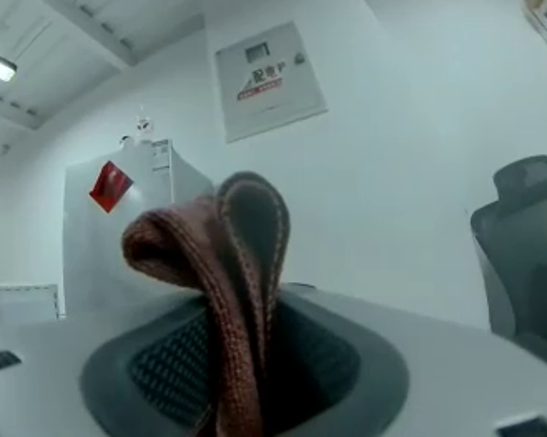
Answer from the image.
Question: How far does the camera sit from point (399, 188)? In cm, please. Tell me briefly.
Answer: Measured from the camera, point (399, 188) is 88.4 cm away.

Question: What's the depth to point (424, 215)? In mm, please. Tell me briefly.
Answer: The camera is separated from point (424, 215) by 858 mm.

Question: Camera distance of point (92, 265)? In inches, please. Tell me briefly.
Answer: Relative to the camera, point (92, 265) sits at a depth of 30.8 in.

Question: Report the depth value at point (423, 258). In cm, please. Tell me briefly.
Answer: Along the camera's viewing axis, point (423, 258) is 85.6 cm out.

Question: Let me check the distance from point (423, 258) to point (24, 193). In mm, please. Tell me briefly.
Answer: A string stretched from point (423, 258) to point (24, 193) would measure 3446 mm.

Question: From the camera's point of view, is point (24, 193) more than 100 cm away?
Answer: Yep.

